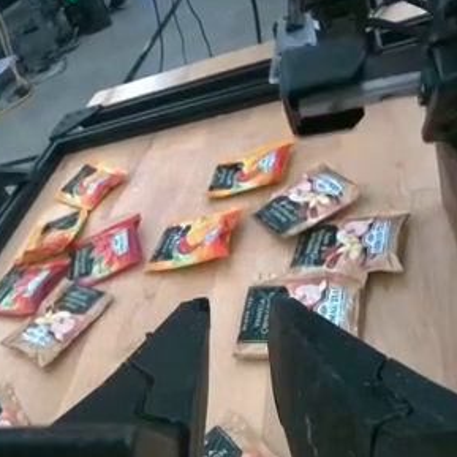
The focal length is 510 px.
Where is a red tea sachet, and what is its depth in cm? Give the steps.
Pixel: (108, 253)
Opposite edges: (69, 271), (139, 237)
Apparent size = √((139 − 69)² + (271 − 237)²) = 78 px
Physical size ≈ 7.1 cm
Distance from the camera = focal length × physical size ÷ apparent size = 510 × 7.1 ÷ 78 = 46.4 cm
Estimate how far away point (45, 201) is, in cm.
57.8
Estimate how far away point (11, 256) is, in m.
0.515
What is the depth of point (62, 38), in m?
4.659
